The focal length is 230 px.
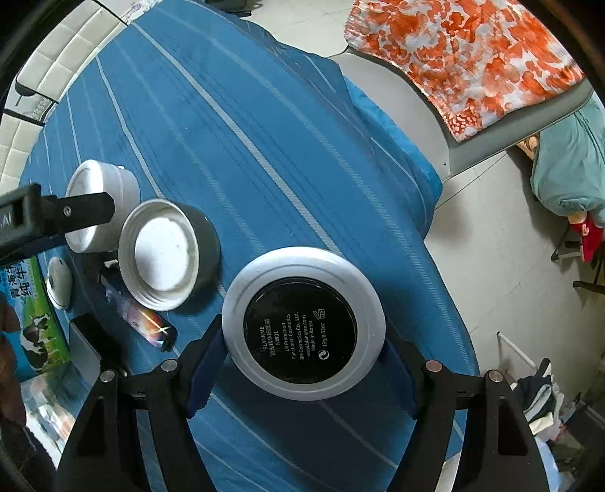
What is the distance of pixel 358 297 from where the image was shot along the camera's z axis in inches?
3.52

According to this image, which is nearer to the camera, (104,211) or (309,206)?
(104,211)

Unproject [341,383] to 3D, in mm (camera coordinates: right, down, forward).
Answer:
(17, 55, 90)

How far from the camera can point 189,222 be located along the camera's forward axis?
11.4 cm

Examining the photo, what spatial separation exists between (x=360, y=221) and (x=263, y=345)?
88 millimetres

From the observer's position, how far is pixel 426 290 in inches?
5.33

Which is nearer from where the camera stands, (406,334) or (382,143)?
(406,334)

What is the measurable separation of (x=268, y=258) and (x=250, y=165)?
0.240 feet

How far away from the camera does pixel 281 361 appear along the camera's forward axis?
3.64 inches

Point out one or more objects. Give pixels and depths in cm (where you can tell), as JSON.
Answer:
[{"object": "white jar", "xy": [123, 183], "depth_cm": 11.7}, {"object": "upturned white lid", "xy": [163, 254], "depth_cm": 12.2}, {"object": "orange-patterned chair", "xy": [465, 57]}, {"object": "black label", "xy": [303, 327], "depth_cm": 9.1}, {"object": "blue carton", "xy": [30, 299]}]

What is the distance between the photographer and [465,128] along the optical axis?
32.9cm

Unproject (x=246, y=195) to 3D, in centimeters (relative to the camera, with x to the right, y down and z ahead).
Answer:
(-3.4, -3.8, 13.7)

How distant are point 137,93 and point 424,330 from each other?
12.22 inches

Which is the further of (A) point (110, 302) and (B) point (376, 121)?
(B) point (376, 121)

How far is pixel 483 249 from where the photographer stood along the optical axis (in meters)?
0.811

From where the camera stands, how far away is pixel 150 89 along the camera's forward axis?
13.3 cm

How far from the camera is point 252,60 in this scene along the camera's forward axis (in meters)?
0.128

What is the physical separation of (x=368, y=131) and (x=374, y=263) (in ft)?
1.149
